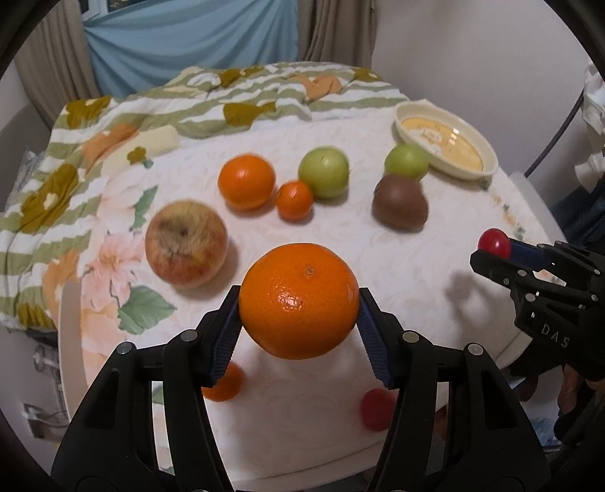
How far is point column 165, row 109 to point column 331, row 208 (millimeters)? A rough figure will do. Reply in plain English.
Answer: The 3D distance between point column 165, row 109 and point column 331, row 208 comes to 815 millimeters.
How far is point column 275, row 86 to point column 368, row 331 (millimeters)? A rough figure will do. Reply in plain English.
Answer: The 3D distance between point column 275, row 86 and point column 368, row 331 comes to 924 millimeters.
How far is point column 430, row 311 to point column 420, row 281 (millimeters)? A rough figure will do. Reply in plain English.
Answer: The 3D distance between point column 430, row 311 and point column 420, row 281 comes to 31 millimeters.
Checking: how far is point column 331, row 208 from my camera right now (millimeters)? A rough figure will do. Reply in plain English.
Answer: The camera depth at point column 331, row 208 is 243 millimeters.
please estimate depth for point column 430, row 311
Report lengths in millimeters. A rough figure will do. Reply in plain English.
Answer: In camera coordinates, point column 430, row 311 has a depth of 180 millimeters.
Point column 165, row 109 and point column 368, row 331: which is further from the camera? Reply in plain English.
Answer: Between point column 368, row 331 and point column 165, row 109, the one that lies farther from the camera is point column 165, row 109.
